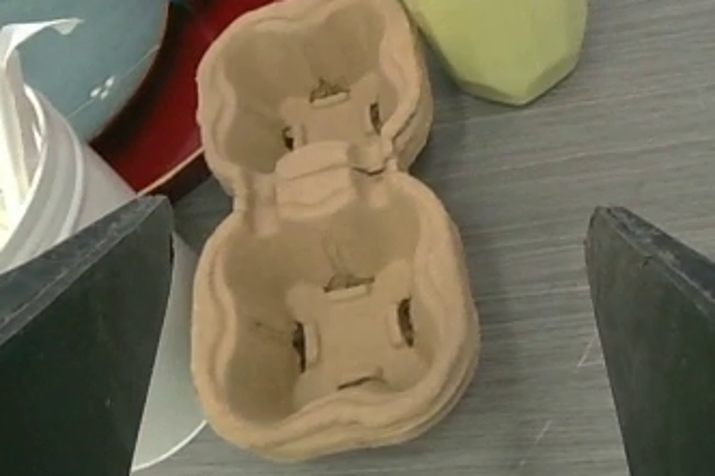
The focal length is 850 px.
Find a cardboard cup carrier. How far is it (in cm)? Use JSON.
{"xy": [324, 235], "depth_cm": 34.6}
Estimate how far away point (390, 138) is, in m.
0.35
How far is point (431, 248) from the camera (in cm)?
31.6
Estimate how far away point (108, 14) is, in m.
0.52
